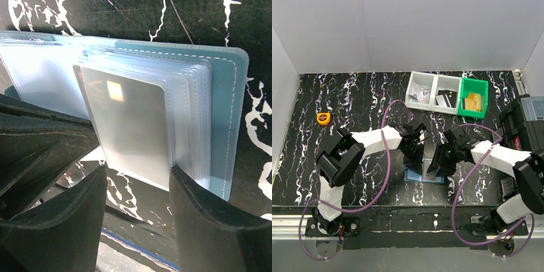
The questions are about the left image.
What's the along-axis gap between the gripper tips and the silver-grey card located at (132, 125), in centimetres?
1.2 centimeters
